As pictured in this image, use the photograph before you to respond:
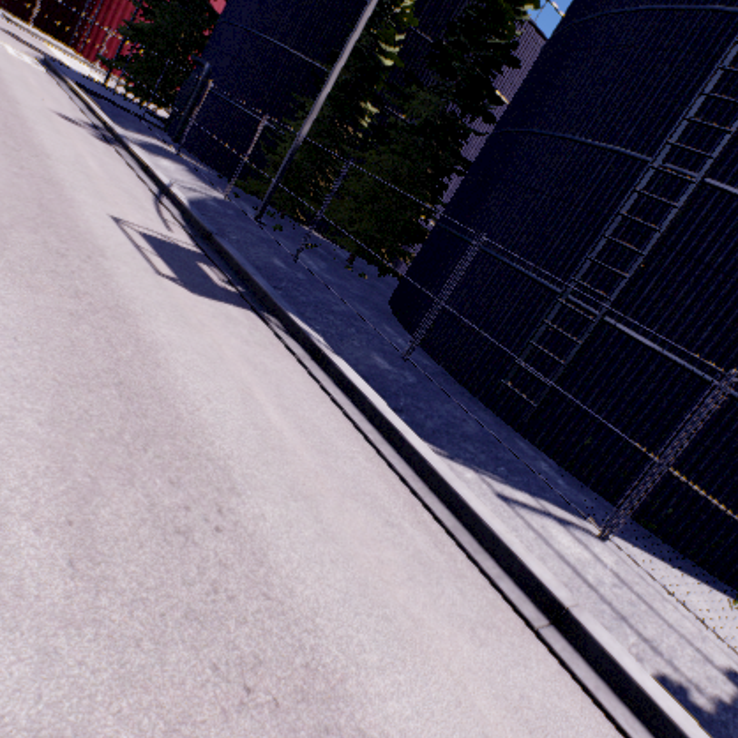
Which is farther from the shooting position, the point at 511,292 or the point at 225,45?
the point at 225,45

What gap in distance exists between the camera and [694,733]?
5.11m

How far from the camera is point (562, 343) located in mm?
11820

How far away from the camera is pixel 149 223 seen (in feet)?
36.7

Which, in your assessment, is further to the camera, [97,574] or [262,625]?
[262,625]

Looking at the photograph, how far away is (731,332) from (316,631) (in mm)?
9612

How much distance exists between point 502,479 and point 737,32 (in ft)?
31.6

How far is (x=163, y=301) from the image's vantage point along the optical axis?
25.9 feet

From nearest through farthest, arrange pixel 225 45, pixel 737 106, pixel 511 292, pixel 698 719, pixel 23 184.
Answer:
pixel 698 719 → pixel 23 184 → pixel 737 106 → pixel 511 292 → pixel 225 45

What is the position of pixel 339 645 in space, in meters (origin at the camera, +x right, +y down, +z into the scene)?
(-0.21, 1.92, 4.07)

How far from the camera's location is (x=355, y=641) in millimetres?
4191

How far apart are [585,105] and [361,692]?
1307 centimetres

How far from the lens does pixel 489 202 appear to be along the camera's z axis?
14436 millimetres

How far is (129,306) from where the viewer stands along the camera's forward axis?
280 inches

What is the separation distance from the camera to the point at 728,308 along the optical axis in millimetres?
10303

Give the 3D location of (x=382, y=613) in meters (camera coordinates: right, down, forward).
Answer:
(0.10, 1.94, 4.64)

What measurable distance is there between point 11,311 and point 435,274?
11521 millimetres

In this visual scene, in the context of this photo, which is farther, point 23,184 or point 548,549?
point 23,184

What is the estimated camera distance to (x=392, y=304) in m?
17.6

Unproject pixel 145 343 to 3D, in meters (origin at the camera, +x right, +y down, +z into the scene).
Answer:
(-2.58, -0.31, 6.45)

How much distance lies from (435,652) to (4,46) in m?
30.6

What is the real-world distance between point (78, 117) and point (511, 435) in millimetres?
17038

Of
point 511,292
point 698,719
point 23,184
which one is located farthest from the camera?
point 511,292
